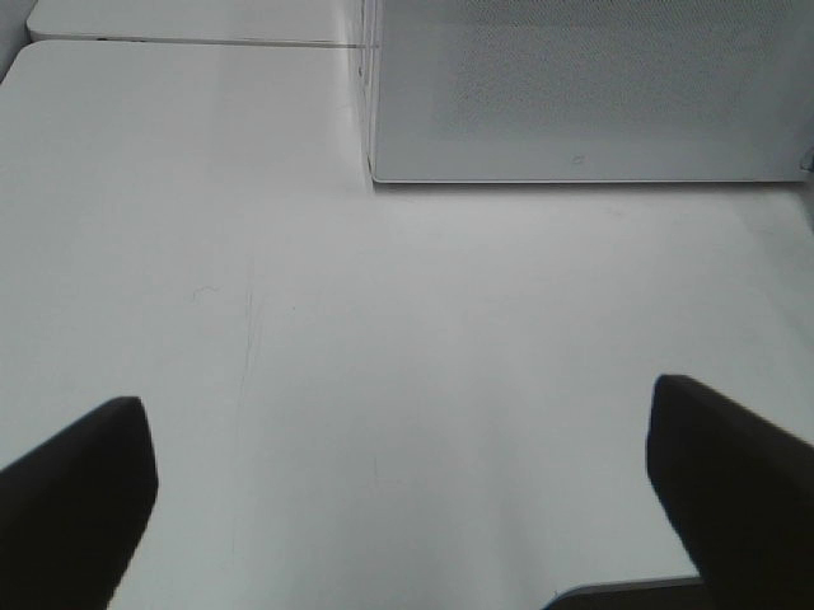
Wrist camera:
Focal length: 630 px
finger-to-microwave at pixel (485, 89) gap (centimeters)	41
